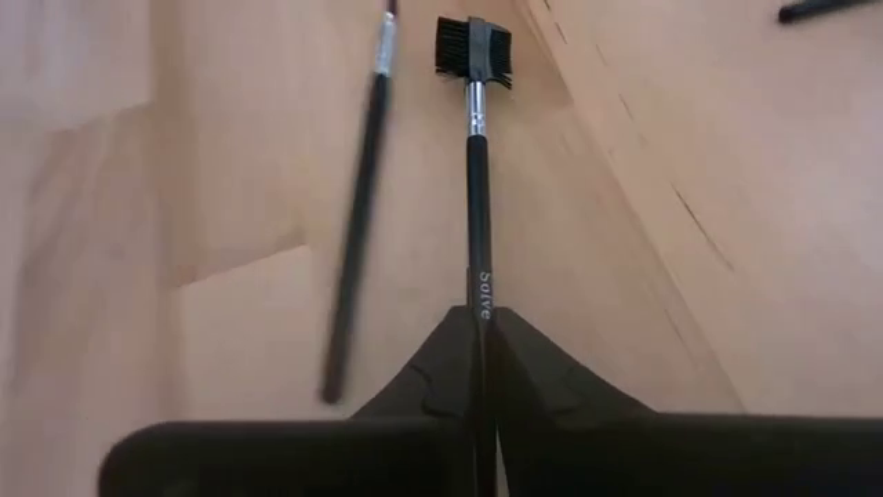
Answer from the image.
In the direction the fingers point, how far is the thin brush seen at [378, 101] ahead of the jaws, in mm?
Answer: Roughly 66 mm.
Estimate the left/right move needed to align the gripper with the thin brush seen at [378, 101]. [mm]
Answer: 31 mm left.
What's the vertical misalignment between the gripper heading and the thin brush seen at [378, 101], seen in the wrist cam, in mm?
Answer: 50 mm up.
